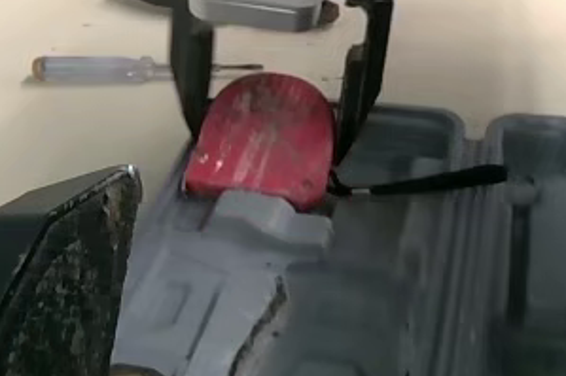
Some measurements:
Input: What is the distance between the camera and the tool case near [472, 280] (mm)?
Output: Roughly 260 millimetres from the viewpoint.
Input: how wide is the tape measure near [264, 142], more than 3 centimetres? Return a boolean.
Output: True
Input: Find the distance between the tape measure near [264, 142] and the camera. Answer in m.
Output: It's roughly 0.318 metres from the lens.
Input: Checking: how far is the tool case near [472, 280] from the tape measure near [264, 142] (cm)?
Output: It comes to 10.7 centimetres.
